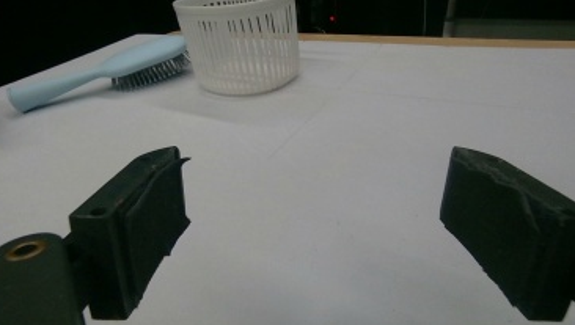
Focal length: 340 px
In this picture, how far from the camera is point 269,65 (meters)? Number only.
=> 0.349
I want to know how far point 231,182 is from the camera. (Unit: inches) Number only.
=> 9.7
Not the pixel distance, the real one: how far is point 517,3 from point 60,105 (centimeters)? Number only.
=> 170.5
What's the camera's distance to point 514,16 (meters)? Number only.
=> 1.443
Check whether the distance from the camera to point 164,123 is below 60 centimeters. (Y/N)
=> Y
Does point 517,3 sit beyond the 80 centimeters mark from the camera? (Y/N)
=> Y
